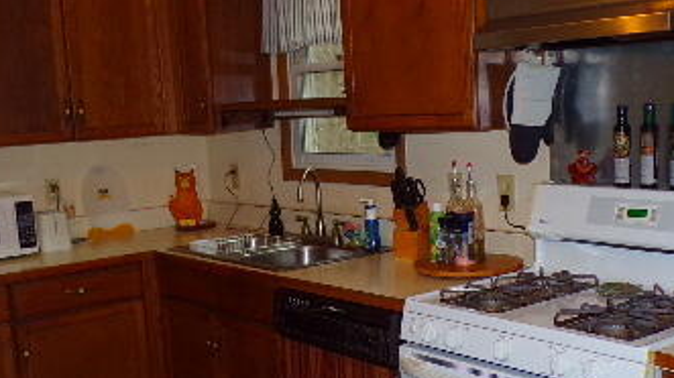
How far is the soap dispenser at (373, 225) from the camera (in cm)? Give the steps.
Opposite edges: (370, 199), (373, 253)
Real size: about 19.7 cm
Size in the image = sqrt((373 - 370)^2 + (253 - 199)^2) = 54 px
Focal length: about 900 px
Distance = focal length * real size / size in the image = 900 * 19.7 / 54 = 328.3 cm
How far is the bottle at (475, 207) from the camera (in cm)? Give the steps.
Opposite edges: (469, 163), (482, 263)
Real size: about 32.7 cm
Size in the image = sqrt((482 - 469)^2 + (263 - 163)^2) = 101 px
Distance = focal length * real size / size in the image = 900 * 32.7 / 101 = 291.4 cm
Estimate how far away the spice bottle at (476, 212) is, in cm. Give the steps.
Opposite edges: (469, 163), (482, 263)
Real size: about 32.3 cm
Size in the image = sqrt((482 - 469)^2 + (263 - 163)^2) = 101 px
Distance = focal length * real size / size in the image = 900 * 32.3 / 101 = 287.8 cm
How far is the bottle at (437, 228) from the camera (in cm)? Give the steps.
Opposite edges: (436, 201), (437, 261)
Real size: about 19.1 cm
Size in the image = sqrt((437 - 436)^2 + (261 - 201)^2) = 60 px
Distance = focal length * real size / size in the image = 900 * 19.1 / 60 = 286.5 cm
